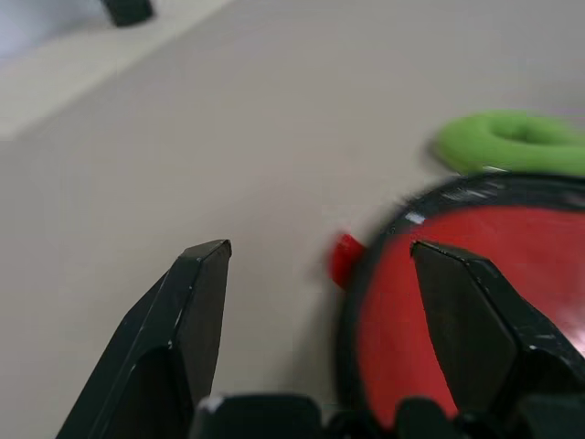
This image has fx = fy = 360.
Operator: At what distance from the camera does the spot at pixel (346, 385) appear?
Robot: Looks like 12.8 cm.
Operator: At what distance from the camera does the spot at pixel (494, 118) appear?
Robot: Looks like 21.4 cm.
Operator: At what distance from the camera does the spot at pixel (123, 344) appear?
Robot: Looks like 6.1 cm.
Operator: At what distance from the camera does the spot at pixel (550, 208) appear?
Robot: Looks like 16.7 cm.
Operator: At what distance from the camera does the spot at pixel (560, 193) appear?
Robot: Looks like 17.1 cm.
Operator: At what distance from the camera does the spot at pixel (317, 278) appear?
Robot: Looks like 16.7 cm.
